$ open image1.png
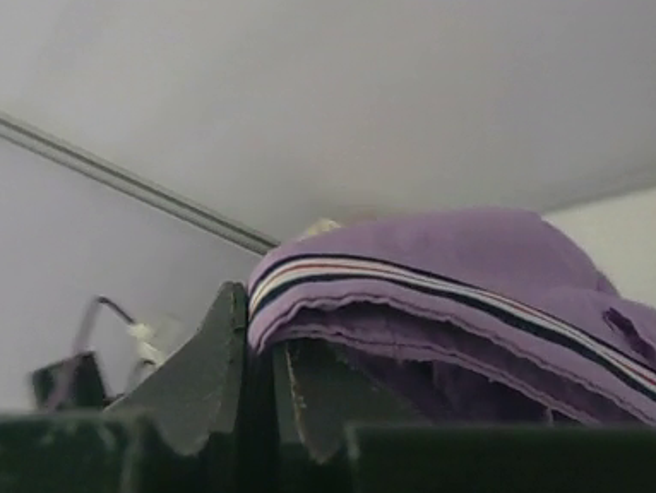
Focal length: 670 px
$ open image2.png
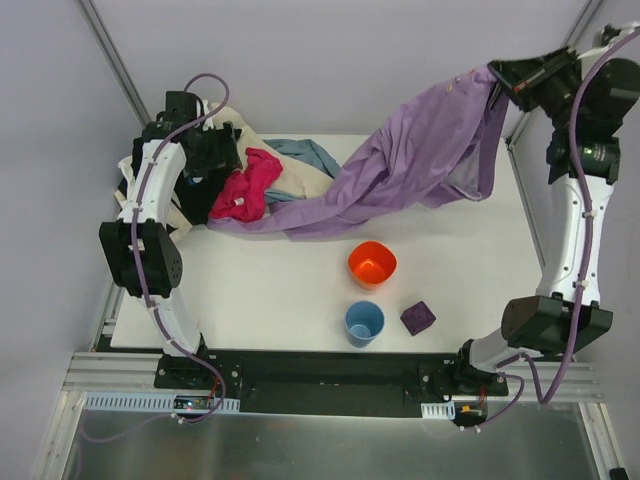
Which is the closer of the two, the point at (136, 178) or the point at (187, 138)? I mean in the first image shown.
the point at (187, 138)
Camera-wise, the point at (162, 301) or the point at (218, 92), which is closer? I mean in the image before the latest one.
the point at (218, 92)
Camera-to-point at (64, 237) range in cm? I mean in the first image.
about 97.3 centimeters
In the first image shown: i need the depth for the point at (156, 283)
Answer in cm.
about 105.0 centimeters
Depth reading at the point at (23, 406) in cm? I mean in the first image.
about 91.0 centimeters
